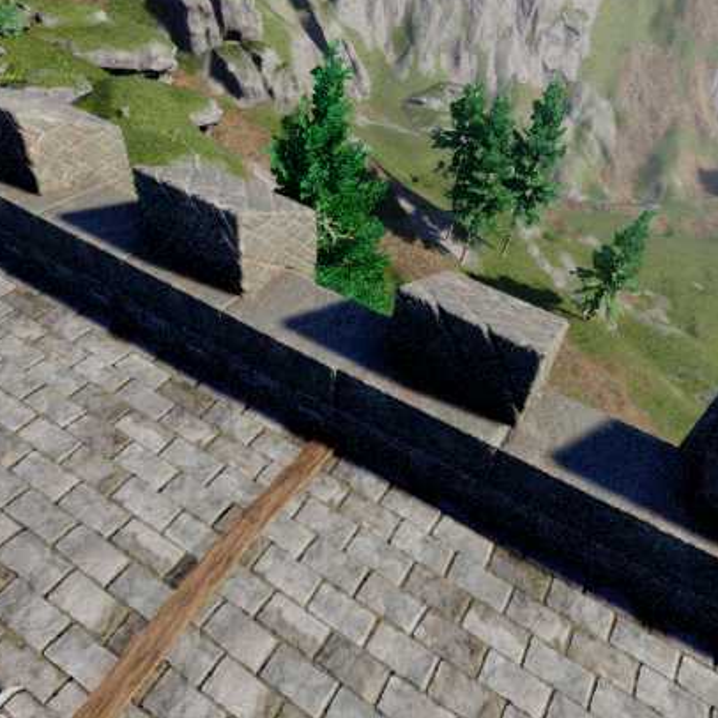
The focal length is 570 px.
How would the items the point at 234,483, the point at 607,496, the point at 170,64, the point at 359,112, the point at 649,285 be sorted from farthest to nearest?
1. the point at 359,112
2. the point at 649,285
3. the point at 170,64
4. the point at 234,483
5. the point at 607,496

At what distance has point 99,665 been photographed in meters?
4.48

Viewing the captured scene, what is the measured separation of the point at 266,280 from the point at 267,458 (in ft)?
6.01

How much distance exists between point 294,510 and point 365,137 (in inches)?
2404

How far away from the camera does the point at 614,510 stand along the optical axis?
4.44m

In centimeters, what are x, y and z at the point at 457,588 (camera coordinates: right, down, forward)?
(88, 198, 502)

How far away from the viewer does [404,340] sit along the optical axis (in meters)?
5.03

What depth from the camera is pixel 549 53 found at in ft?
239

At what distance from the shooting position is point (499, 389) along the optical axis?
474cm

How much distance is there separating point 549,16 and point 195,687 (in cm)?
8719

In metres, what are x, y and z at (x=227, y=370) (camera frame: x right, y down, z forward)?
(-1.40, 0.10, 6.34)

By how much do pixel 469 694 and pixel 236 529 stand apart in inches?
91.7

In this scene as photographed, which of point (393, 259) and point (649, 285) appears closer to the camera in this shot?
point (393, 259)

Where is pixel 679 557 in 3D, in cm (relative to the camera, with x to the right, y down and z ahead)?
(256, 157, 437)

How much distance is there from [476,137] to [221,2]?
23786mm

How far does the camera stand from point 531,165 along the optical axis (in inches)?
1616

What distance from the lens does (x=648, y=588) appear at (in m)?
4.80

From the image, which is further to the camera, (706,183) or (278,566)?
(706,183)

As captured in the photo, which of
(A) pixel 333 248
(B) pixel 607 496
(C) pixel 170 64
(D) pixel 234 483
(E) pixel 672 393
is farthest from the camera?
(E) pixel 672 393

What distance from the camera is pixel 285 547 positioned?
17.0 ft

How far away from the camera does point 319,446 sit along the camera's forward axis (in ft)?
19.3

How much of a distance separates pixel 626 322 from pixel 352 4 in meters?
53.6

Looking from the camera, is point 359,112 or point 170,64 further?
point 359,112
